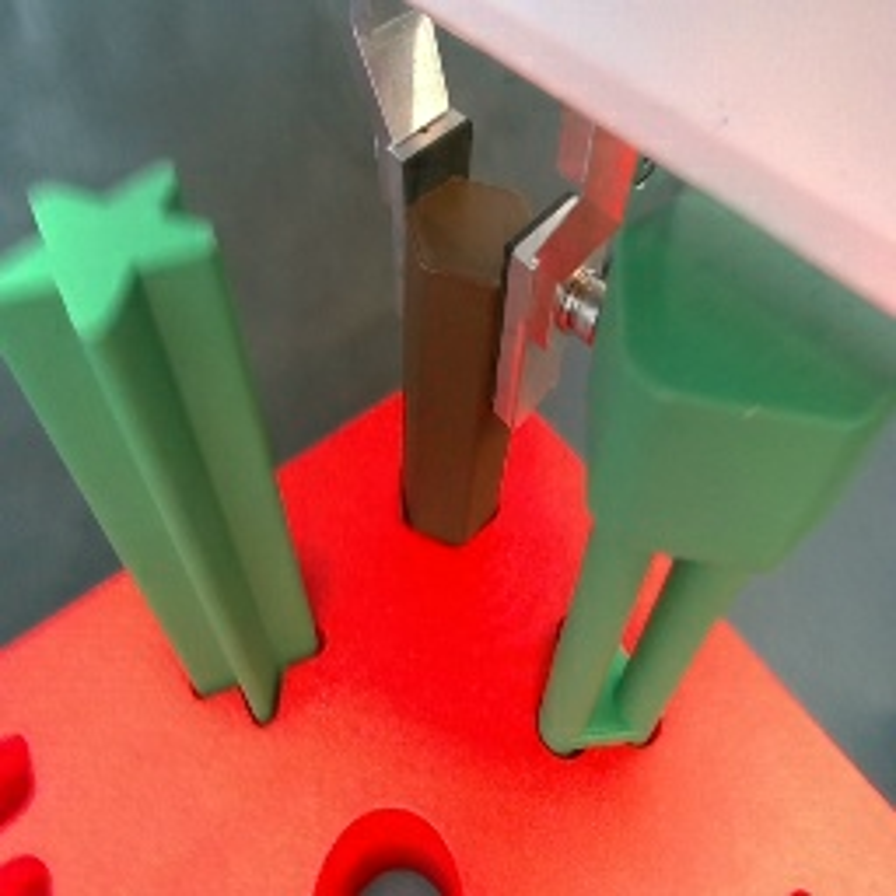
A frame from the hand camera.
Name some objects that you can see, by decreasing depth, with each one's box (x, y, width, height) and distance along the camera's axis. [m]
- red board with holes: [0, 399, 896, 497], 0.150 m
- green star-shaped peg: [32, 164, 182, 176], 0.092 m
- green plastic peg: [0, 164, 318, 557], 0.085 m

